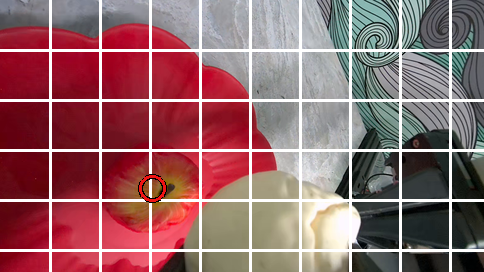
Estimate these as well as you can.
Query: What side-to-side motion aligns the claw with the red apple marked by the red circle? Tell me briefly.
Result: Estimate: 78 mm to the left.
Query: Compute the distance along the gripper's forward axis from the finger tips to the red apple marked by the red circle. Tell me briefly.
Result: Around 52 mm to go.
